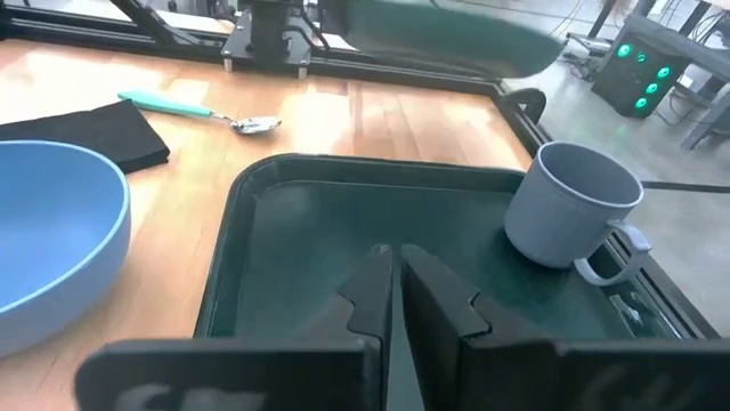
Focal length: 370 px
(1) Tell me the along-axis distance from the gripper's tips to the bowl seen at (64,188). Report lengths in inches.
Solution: 6.2 inches
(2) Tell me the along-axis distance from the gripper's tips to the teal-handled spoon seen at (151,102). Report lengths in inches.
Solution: 13.6 inches
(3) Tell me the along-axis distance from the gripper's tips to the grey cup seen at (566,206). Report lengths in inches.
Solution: 7.0 inches
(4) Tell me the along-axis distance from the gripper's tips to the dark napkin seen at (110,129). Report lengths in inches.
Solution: 11.1 inches
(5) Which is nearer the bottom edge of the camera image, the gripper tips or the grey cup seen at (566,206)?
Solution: the gripper tips
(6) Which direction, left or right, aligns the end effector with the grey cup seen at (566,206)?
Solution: right
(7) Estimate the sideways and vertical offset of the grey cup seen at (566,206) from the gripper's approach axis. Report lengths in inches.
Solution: 5.8 inches to the right and 1.9 inches down
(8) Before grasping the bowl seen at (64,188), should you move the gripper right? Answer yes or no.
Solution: no
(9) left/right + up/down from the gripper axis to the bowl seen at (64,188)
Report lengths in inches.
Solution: 9.1 inches to the left and 1.1 inches down
